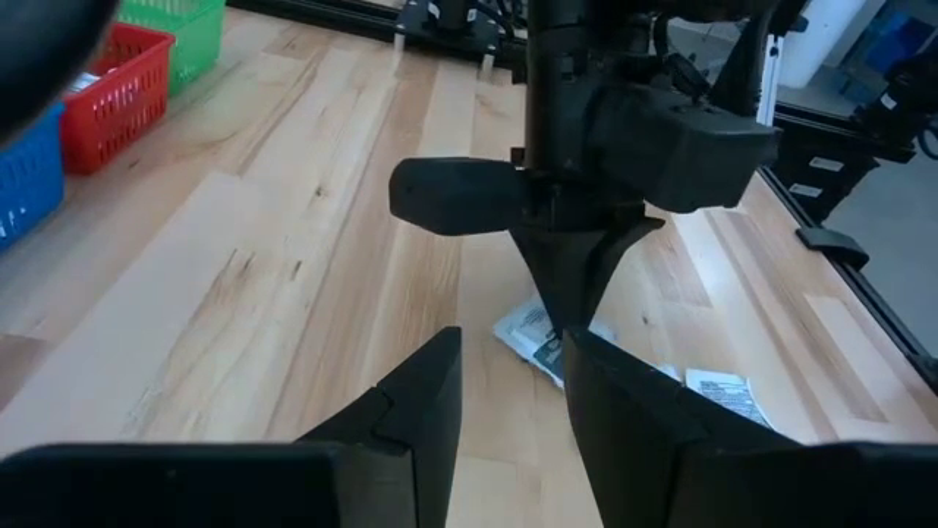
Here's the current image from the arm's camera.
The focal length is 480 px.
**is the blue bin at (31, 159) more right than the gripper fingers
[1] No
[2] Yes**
1

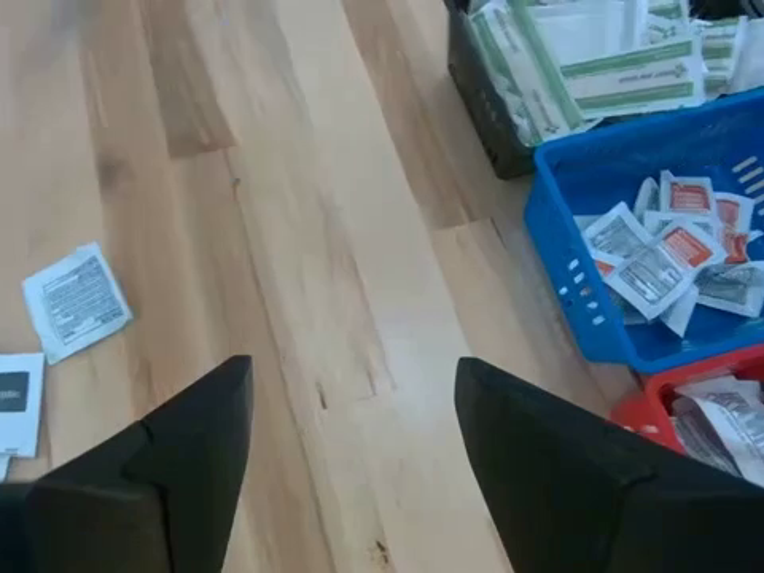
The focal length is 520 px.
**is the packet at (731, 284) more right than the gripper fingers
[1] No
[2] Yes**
2

